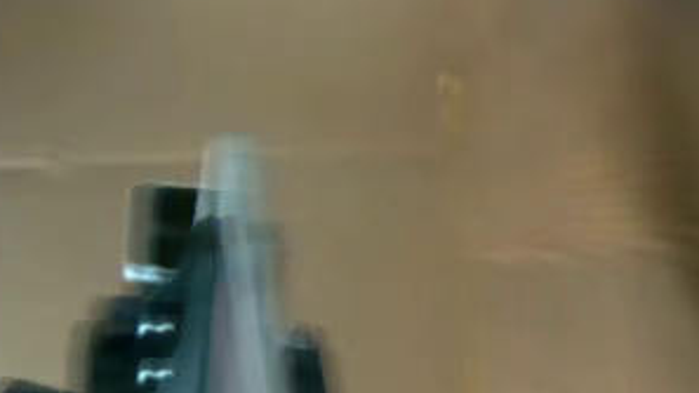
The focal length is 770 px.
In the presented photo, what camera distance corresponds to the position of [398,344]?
831 mm

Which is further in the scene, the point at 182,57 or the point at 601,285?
the point at 182,57

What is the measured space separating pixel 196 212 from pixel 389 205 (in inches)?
19.85

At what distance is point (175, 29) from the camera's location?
81.2 centimetres

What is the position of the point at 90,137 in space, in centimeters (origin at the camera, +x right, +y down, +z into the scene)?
(-25.8, -5.8, 78.6)

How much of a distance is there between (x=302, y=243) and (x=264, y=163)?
0.307 feet

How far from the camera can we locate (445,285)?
2.756ft

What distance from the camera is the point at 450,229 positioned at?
0.843 m

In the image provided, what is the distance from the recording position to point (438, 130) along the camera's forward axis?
0.849 meters

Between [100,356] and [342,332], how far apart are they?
53.7cm

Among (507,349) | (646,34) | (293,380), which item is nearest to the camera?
(293,380)

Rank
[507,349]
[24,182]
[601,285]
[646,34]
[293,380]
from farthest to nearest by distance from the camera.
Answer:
[24,182], [507,349], [601,285], [646,34], [293,380]

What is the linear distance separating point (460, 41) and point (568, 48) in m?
0.264

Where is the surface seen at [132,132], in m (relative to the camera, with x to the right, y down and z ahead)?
(-0.218, -0.063, 0.794)

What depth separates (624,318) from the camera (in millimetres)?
496

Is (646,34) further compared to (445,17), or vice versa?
(445,17)

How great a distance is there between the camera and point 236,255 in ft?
0.830

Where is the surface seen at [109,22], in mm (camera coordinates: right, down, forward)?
(-241, -175, 799)

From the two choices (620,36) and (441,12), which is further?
(441,12)

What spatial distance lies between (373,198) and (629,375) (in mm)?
396

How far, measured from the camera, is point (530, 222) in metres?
0.647

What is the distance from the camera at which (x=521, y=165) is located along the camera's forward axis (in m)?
0.668

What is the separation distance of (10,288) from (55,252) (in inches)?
2.14
